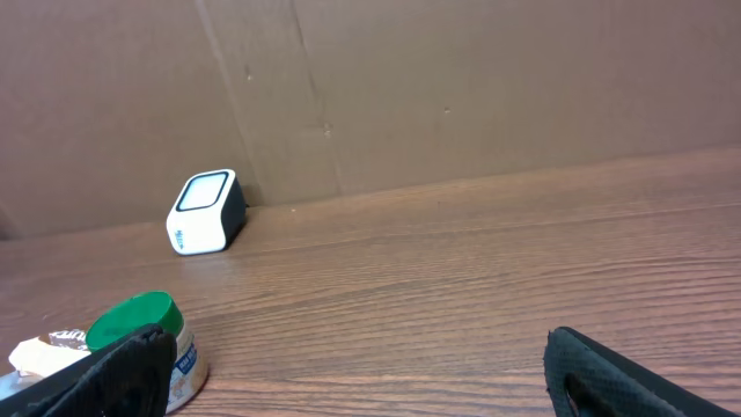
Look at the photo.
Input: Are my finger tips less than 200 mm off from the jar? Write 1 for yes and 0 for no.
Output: 0
